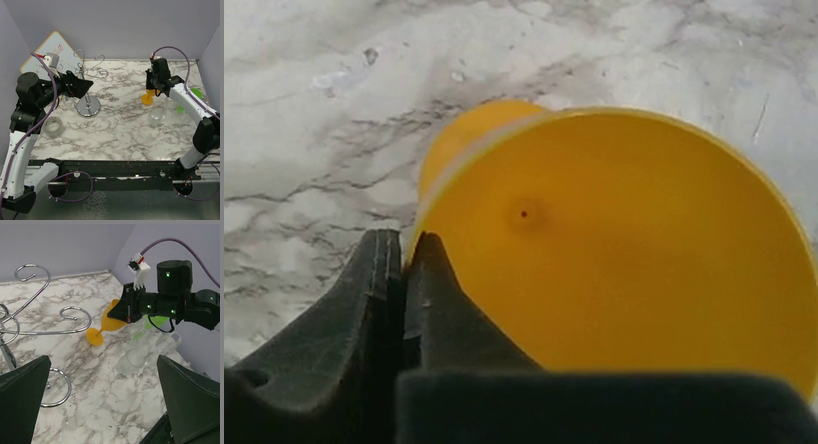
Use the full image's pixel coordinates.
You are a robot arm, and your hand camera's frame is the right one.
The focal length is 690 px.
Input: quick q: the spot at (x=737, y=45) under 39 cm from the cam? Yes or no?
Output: Yes
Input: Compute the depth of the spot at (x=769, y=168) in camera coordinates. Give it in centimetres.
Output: 32.0 cm
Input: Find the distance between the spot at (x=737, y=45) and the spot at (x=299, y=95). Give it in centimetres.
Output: 20.0 cm
